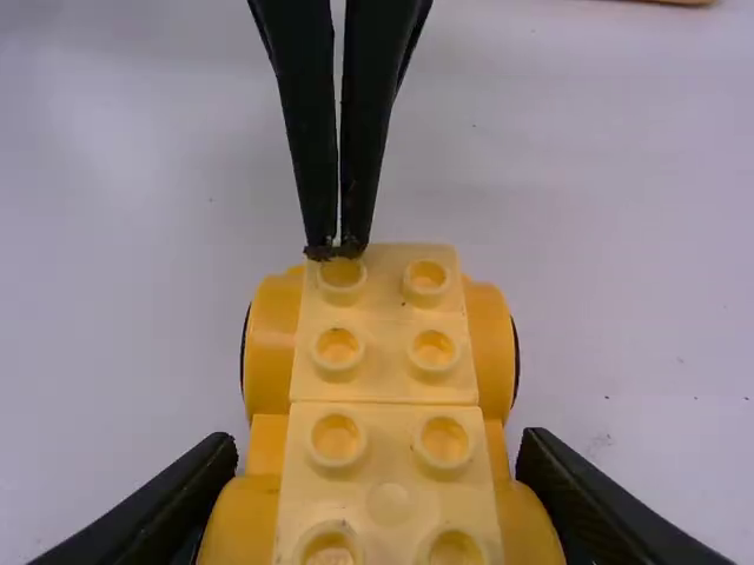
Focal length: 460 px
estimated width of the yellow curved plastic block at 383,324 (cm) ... 3.0
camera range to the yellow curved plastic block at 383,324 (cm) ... 8.3
